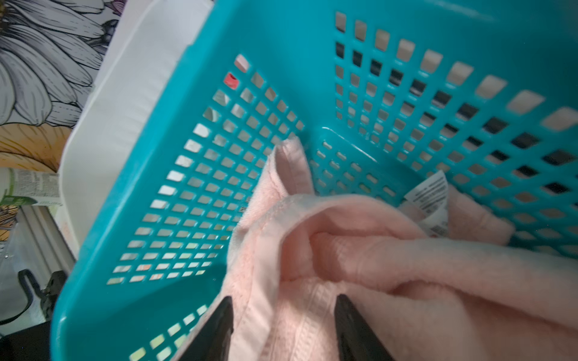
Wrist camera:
The gripper's remaining advance to be level with the teal basket at pixel (281, 46) is 0.071 m.
Aiming the tool tip at the teal basket at pixel (281, 46) without moving forward requires 0.003 m to the left and 0.104 m up.
